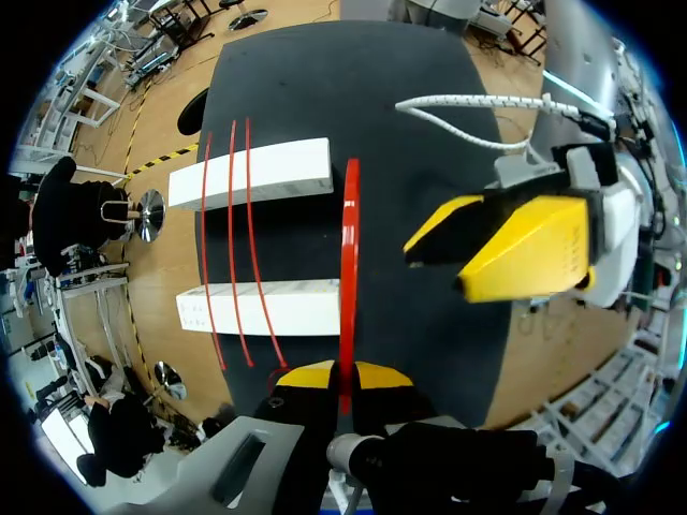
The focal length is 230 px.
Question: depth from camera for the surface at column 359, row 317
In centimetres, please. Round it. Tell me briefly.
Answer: 42cm from the camera.

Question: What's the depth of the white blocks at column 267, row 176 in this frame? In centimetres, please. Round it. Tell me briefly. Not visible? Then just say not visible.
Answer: Depth: 29cm.

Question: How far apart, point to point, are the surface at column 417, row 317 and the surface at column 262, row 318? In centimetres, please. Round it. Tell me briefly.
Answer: 29cm or so.

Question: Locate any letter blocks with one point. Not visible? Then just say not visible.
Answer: not visible

